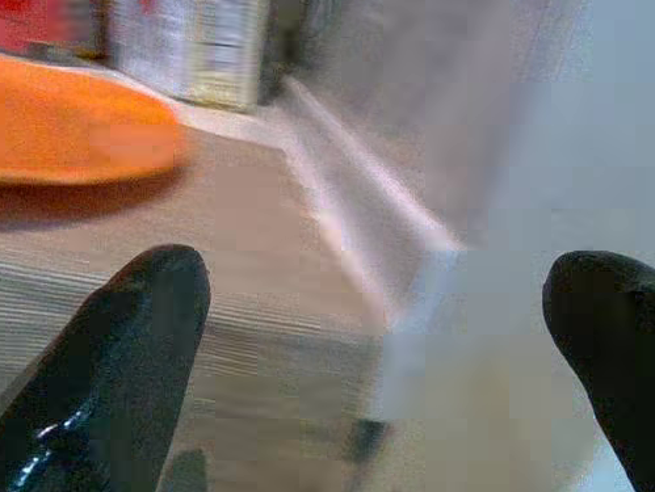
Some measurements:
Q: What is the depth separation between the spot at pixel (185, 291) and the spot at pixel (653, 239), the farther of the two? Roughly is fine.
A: 8 cm.
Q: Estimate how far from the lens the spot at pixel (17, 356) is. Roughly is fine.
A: 15 cm.
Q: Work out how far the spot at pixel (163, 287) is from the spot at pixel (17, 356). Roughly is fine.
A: 10 cm.
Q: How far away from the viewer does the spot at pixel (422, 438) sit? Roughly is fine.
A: 19 cm.
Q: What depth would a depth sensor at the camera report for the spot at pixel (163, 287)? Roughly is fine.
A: 8 cm.
